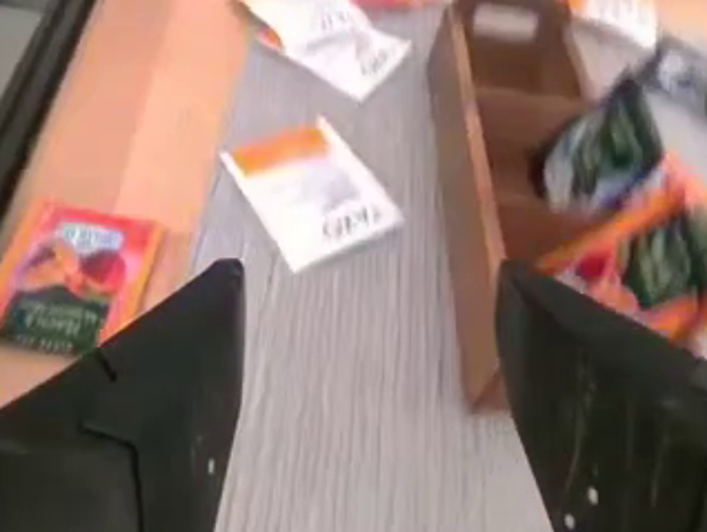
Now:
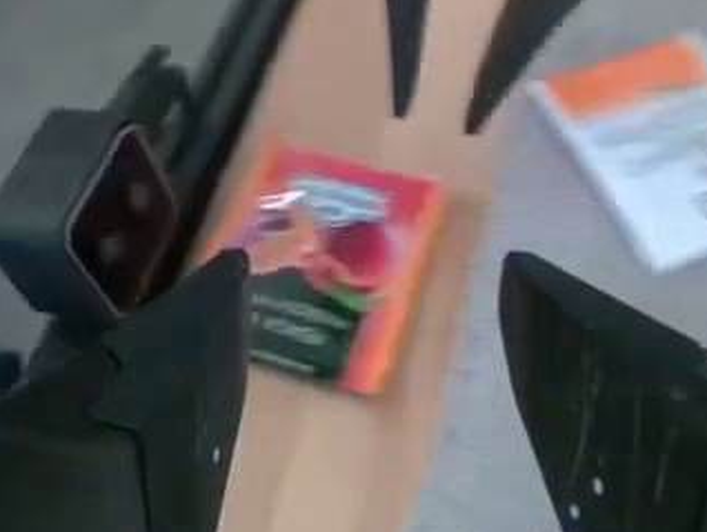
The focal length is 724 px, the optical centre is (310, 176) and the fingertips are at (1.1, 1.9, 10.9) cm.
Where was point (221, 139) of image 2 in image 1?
out of view
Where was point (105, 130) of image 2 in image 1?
out of view
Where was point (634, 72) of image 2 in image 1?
[286, 145]
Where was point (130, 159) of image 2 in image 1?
out of view
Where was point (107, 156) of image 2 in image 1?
out of view
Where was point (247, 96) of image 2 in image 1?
[18, 168]
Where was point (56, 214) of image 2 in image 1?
out of view
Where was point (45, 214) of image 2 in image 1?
out of view
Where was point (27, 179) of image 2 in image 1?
out of view
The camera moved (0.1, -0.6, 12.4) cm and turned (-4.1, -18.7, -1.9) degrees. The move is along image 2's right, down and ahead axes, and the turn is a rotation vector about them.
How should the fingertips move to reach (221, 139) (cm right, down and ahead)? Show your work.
Same point in image 1: out of view, so can't triangulate
Estimated depth ≈ 26.0 cm
Right of the camera = (x − centre x) × depth ÷ focal length = (221 − 310) × 26.0 ÷ 724 = -3.2 cm
Down from the camera = (y − centre y) × depth ÷ focal length = (139 − 176) × 26.0 ÷ 724 = -1.3 cm
From the fingertips = (right, down, depth) − fingertips = (-3.2, -1.3, 26.0) − (1.1, 1.9, 10.9) = (-4.3, -3.2, 15.1) cm
Would the fingertips close on that exact spot? no
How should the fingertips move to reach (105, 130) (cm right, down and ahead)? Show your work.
Same point in image 1: out of view, so can't triangulate
Estimated depth ≈ 19.2 cm
Right of the camera = (x − centre x) × depth ÷ focal length = (105 − 310) × 19.2 ÷ 724 = -5.4 cm
Down from the camera = (y − centre y) × depth ÷ focal length = (130 − 176) × 19.2 ÷ 724 = -1.2 cm
From the fingertips = (right, down, depth) − fingertips = (-5.4, -1.2, 19.2) − (1.1, 1.9, 10.9) = (-6.5, -3.1, 8.3) cm
Would the fingertips close on that exact spot? no
